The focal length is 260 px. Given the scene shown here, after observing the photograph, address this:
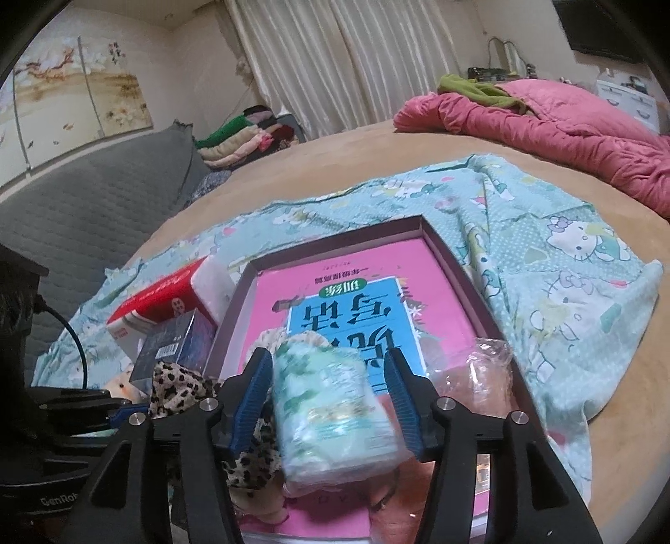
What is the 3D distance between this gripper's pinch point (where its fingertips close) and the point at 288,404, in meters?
0.034

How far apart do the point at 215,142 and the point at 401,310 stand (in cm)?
201.9

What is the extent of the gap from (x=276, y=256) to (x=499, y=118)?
2.368ft

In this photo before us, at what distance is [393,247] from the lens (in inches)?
11.56

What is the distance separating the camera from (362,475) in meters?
0.091

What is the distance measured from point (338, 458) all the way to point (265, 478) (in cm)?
4.5

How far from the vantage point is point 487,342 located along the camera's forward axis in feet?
0.418

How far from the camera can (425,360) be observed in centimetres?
17.6

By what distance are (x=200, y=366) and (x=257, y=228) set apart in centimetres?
38.2

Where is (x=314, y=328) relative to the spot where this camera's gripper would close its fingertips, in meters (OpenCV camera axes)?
(-0.016, 0.002, 0.107)

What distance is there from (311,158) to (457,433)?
1.087 meters

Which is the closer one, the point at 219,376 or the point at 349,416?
the point at 349,416

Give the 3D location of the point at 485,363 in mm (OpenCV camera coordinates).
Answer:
(84, 42, 118)

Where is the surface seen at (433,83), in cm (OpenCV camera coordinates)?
(114.0, -226.2, 203.7)

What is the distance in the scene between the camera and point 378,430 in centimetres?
10.0

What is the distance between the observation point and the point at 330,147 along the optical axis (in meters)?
1.101

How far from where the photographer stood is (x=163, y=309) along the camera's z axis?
0.229m

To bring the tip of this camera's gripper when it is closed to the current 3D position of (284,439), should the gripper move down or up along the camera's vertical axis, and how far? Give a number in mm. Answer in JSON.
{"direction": "down", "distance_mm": 30}

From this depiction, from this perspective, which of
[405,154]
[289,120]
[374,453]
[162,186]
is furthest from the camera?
[289,120]

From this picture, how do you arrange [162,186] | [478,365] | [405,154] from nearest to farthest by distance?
[478,365]
[405,154]
[162,186]

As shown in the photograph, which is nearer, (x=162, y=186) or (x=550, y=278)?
(x=550, y=278)

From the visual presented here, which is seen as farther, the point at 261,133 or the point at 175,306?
the point at 261,133

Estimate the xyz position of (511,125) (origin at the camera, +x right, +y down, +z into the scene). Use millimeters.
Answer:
(482, -428, 459)

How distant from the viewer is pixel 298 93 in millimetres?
2109

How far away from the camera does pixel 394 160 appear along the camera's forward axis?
61.3 cm

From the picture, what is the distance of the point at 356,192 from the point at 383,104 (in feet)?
8.240

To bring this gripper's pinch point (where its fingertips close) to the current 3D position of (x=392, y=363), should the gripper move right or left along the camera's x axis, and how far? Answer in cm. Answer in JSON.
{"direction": "right", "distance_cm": 2.5}
